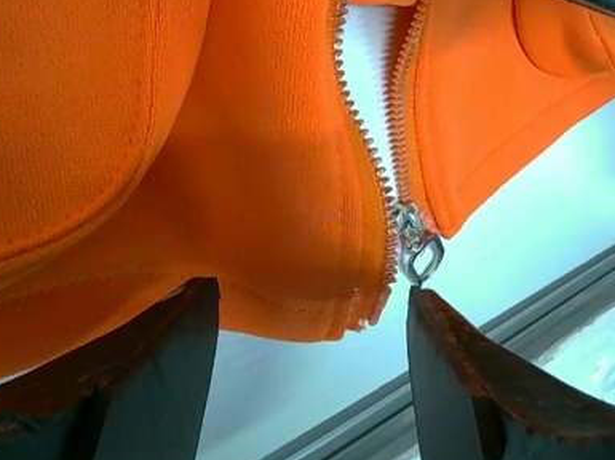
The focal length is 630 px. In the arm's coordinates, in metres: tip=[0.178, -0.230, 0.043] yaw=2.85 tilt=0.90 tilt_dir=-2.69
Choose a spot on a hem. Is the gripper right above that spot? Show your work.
Hem: pixel (285, 313)
Where the gripper would land: (308, 297)
Offset right in the image ≈ -0.003 m
Offset up in the image ≈ -0.005 m
Image right, in the arm's axes = (cos(yaw), sin(yaw)) = (cos(2.85), sin(2.85)) = (-0.958, 0.287)
Image up, in the arm's axes = (-sin(yaw), cos(yaw)) = (-0.287, -0.958)
Move = offset right * image right + offset up * image up = -0.003 * (-0.958, 0.287) + (-0.005) * (-0.287, -0.958) = (0.004, 0.004) m
Target = tip + move = (0.178, -0.230) + (0.004, 0.004) = (0.182, -0.226) m
Distance to move = sqrt(0.004^2 + 0.004^2) = 0.006 m
Lined up (within 0.02 m)? 0.006 < 0.02, so yes
